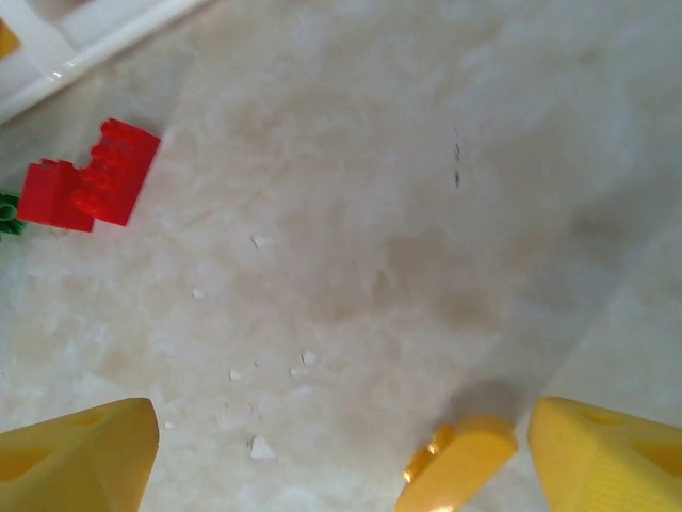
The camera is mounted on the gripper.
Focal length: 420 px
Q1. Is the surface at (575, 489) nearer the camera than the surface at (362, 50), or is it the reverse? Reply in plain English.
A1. The surface at (575, 489) is nearer.

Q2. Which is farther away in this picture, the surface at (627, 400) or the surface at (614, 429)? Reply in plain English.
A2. The surface at (627, 400) lies farther out.

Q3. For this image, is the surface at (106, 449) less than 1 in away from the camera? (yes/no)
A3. No.

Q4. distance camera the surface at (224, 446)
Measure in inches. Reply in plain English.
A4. Close to 9.3 in.

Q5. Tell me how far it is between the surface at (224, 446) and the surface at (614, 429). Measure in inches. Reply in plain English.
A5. ~8.3 in

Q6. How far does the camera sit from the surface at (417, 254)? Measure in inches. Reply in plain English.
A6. Depth: 8.4 in.

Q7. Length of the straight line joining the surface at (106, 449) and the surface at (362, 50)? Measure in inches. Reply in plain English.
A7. It comes to 9.1 in.

